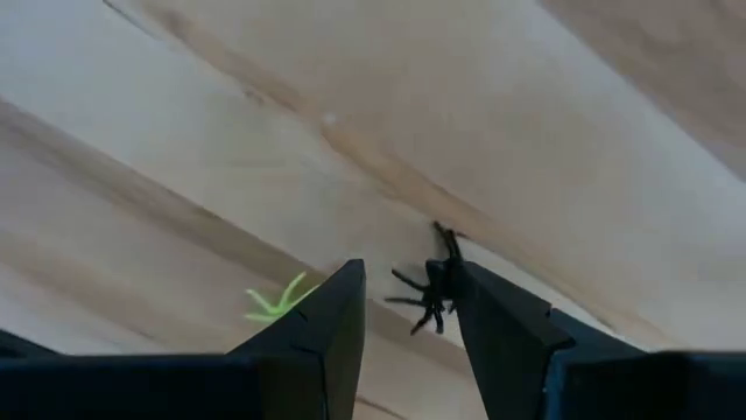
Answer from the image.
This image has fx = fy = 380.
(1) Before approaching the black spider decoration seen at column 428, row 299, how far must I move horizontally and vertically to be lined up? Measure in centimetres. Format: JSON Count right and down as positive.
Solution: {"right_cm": 0.4, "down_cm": 1.2}
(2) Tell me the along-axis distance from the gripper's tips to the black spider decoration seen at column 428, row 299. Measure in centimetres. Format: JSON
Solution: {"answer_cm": 0.5}
